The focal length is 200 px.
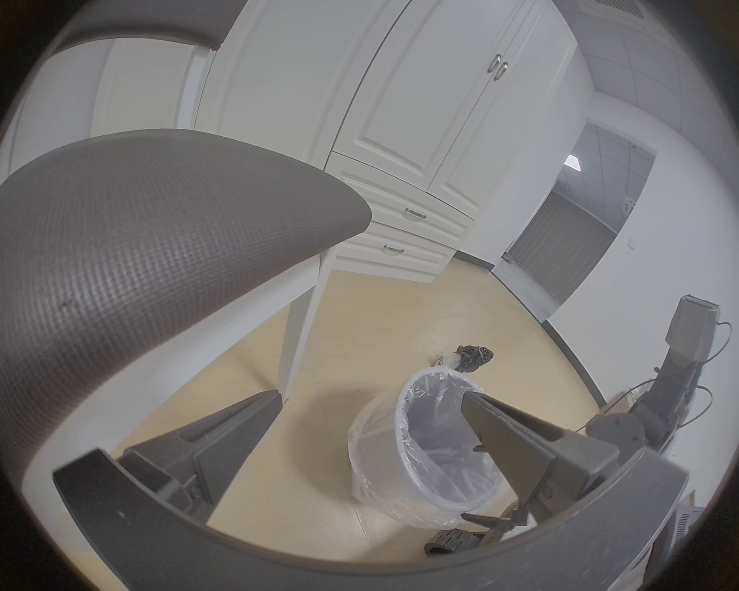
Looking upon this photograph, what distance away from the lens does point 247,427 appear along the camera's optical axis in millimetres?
62

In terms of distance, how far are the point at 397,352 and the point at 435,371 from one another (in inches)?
13.45

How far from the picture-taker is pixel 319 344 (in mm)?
551

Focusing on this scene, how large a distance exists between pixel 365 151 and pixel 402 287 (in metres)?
0.642

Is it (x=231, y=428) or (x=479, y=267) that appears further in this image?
(x=479, y=267)

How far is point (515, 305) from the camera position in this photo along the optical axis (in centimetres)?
180.3

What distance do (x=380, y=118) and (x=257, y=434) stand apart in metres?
0.729

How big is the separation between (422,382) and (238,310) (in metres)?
0.286

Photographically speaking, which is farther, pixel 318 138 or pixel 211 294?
pixel 318 138

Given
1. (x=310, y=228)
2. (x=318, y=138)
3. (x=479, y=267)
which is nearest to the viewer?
(x=310, y=228)

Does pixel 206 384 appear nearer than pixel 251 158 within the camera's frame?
No

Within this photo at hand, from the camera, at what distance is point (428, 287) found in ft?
3.735

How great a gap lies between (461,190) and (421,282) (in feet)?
1.798

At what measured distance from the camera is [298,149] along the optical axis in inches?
18.70

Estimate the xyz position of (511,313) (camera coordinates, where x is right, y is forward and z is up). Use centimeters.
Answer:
(126.1, 154.2, -15.0)

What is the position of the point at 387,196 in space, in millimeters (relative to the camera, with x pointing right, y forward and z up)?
(65, 680, 363)

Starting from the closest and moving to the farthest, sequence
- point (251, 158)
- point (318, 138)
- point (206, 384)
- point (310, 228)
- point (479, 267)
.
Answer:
1. point (310, 228)
2. point (251, 158)
3. point (206, 384)
4. point (318, 138)
5. point (479, 267)

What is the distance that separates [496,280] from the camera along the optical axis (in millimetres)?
2154

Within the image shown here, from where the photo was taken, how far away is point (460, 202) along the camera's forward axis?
808 millimetres

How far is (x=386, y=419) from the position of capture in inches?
9.32

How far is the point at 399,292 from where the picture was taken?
954 mm

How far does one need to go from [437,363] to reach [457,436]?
357 mm

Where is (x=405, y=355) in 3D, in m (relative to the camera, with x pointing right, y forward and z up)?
(0.121, 0.661, -0.203)
